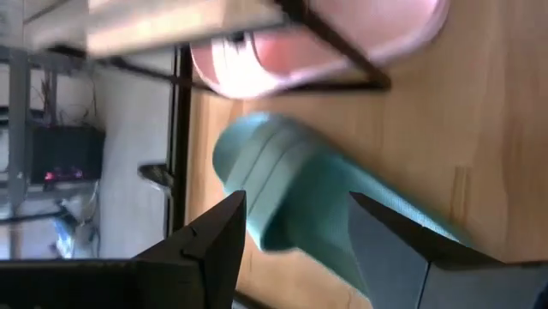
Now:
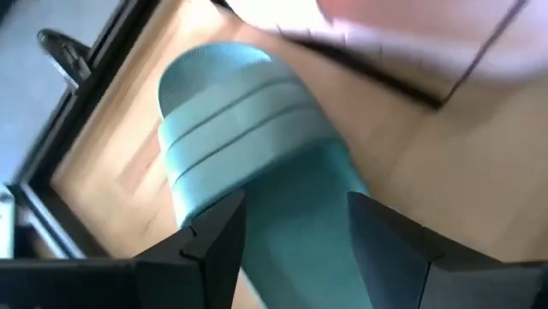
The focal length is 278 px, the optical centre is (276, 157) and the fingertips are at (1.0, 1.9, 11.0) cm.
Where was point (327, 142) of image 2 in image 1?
[320, 155]
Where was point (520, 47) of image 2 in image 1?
[408, 30]
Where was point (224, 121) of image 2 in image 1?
[254, 176]
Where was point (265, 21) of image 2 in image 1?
[255, 92]
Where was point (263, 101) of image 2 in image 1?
[271, 151]
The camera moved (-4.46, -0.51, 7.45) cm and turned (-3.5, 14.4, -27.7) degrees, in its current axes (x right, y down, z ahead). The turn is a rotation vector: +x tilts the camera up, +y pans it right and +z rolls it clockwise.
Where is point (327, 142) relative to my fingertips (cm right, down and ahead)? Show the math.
In image 1: (320, 155)
Lens distortion: small
Without the rotation = (320, 155) rotated by (3.5, -14.4, 27.7) degrees = (252, 143)
Parallax in x = 252 − 327 = -75 px
Pixels from centre = 252 − 276 = -24 px
Depth = (focal length × move right − pixels from centre × move ahead) / parallax = (278 × (-4.46) − (-24) × 7.45) / (-75) = (-1239.88 − (-178.8)) / (-75) = -1061.08 / (-75) = 14.1 cm
Right of the camera = (x − centre x) × depth / focal length = (327 − 276) × 14.1 / 278 = 2.6 cm
Down from the camera = (y − centre y) × depth / focal length = (142 − 157) × 14.1 / 278 = -0.8 cm
From the fingertips = (right, down, depth) − fingertips = (2.6, -0.8, 14.1) − (1.0, 1.9, 11.0) = (1.6, -2.7, 3.1) cm
Would closing now pinch that exact spot? no
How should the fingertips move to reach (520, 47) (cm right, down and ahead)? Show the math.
In image 1: (408, 30)
Lens distortion: small
Without the rotation = (408, 30) rotated by (3.5, -14.4, 27.7) degrees = (377, 79)
Parallax in x = 377 − 520 = -143 px
Pixels from centre = 377 − 276 = 101 px
Depth = (focal length × move right − pixels from centre × move ahead) / parallax = (278 × (-4.46) − 101 × 7.45) / (-143) = (-1239.88 − 752.45) / (-143) = -1992.33 / (-143) = 13.9 cm
Right of the camera ≈ 12.4 cm
Down from the camera ≈ -5.5 cm
From the fingertips = (right, down, depth) − fingertips = (12.4, -5.5, 13.9) − (1.0, 1.9, 11.0) = (11.4, -7.4, 2.9) cm
Would closing now pinch that exact spot? no
